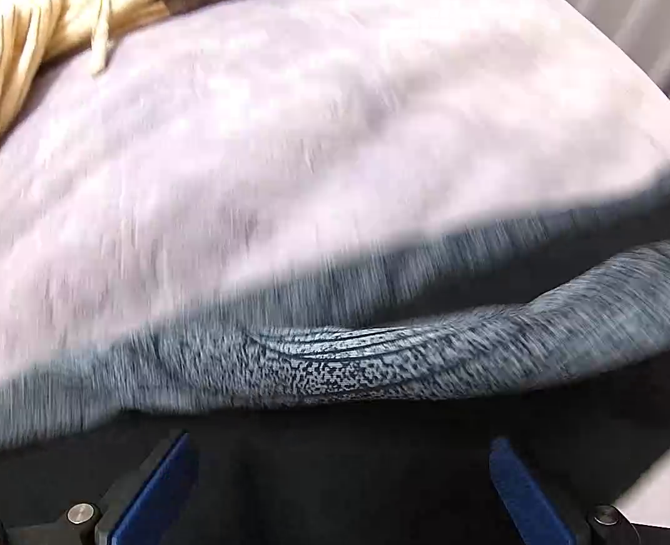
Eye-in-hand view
How far into the scene is the blanket at <276, 148>, counting from the camera?
A: 0.925 m B: 0.456 m C: 1.878 m D: 0.224 m
D
How far into the scene is the pants at <340, 499>, counting from the camera?
A: 0.136 m B: 0.071 m
A
How far into the scene is the spot at <380, 78>, counting from the camera?
A: 0.472 m B: 0.254 m
B
How far into the scene is the spot at <80, 193>, counting from the camera?
A: 0.385 m B: 0.208 m
B
